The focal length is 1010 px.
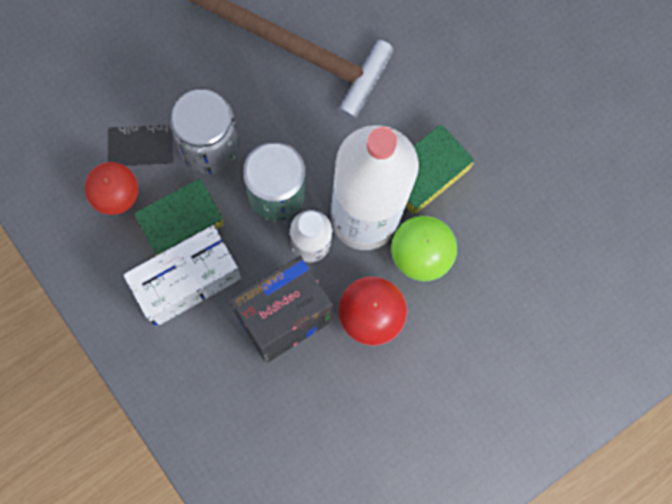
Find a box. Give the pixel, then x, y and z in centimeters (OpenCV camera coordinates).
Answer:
(283, 309), at (-5.9, 6.4, 112.6)

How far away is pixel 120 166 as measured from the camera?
1.269 m

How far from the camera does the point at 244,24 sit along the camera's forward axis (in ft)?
4.420

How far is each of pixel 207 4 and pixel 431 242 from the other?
44.7 centimetres

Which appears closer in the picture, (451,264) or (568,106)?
(451,264)

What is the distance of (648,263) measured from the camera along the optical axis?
131.5 centimetres

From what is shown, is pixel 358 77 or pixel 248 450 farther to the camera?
pixel 358 77

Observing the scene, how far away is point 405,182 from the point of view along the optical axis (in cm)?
107.3

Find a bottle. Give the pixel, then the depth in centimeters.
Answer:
(310, 236), 120.4 centimeters

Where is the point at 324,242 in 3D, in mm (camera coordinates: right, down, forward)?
(-14, -12, 1231)

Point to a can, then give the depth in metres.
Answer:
[274, 180], 1.209 metres

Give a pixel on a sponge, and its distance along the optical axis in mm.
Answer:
(437, 167), 1297 mm

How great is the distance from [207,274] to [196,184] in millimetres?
134

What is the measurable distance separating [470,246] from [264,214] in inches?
10.56

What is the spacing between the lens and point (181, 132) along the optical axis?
1.208m

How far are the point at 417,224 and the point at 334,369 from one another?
209mm

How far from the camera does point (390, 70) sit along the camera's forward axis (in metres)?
1.360

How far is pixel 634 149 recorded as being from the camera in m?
1.347

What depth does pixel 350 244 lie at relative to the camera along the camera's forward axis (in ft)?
4.256

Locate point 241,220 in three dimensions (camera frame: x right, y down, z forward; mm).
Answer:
(-122, -41, 1310)
